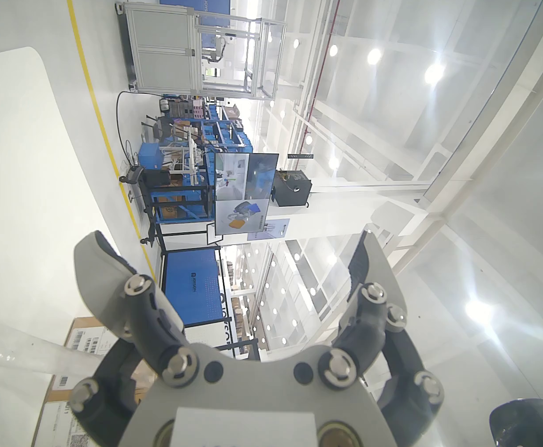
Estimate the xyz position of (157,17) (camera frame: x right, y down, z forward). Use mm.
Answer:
(-1303, -2377, 2189)

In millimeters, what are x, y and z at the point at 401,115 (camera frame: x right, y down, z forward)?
(2235, -1861, 3632)

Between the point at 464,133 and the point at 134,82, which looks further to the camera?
the point at 464,133

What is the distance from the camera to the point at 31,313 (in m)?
0.24

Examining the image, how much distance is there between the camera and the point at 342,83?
4.39m

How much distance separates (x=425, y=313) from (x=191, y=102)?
7.12 m

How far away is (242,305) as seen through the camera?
5.97 metres

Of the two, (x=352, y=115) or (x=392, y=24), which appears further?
(x=352, y=115)

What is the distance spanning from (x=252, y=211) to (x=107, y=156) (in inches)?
75.73

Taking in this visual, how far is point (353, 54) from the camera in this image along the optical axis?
4.03 metres

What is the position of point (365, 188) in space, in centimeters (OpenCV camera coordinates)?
(180.1, -66.6, 412.7)

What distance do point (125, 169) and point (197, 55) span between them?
5.670 ft

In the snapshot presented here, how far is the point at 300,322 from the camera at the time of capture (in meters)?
6.23

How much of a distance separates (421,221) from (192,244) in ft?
15.11

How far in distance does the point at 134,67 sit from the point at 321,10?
12.217ft

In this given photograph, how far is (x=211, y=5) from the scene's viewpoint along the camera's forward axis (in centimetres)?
302.9

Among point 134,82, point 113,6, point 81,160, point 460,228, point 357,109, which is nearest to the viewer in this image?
point 81,160

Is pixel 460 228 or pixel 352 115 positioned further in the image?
pixel 352 115

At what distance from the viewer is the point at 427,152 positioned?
3.54m

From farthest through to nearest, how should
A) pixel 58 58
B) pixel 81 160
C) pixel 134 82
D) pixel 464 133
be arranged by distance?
1. pixel 464 133
2. pixel 134 82
3. pixel 81 160
4. pixel 58 58

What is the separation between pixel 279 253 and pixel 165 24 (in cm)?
546.8

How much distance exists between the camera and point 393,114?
3.74m

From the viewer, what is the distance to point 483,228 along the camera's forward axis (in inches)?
132.77
